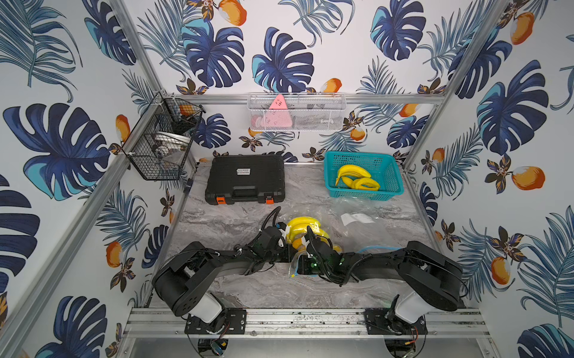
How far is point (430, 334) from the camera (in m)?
0.744
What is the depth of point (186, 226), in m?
1.001
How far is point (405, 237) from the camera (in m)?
0.968
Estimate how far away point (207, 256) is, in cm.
51.1
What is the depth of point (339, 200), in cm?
103.1
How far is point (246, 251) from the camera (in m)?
0.683
